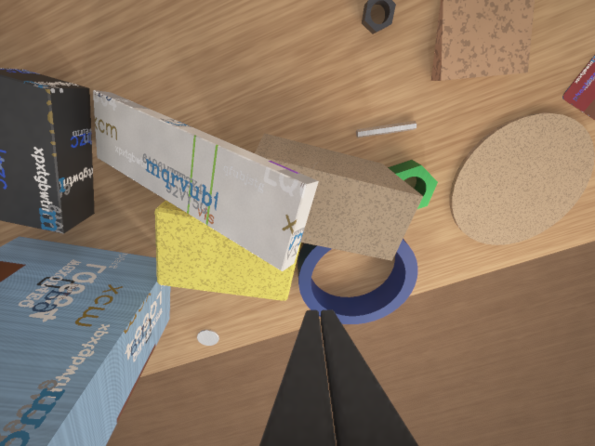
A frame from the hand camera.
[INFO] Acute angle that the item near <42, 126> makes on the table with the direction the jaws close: 74°
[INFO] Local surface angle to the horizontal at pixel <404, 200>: 0°
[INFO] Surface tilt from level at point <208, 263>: 0°
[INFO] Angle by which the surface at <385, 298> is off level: 89°
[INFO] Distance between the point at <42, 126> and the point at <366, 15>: 0.192 meters
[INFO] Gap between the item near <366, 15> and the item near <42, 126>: 0.173 meters
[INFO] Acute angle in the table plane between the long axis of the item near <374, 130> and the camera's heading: 86°
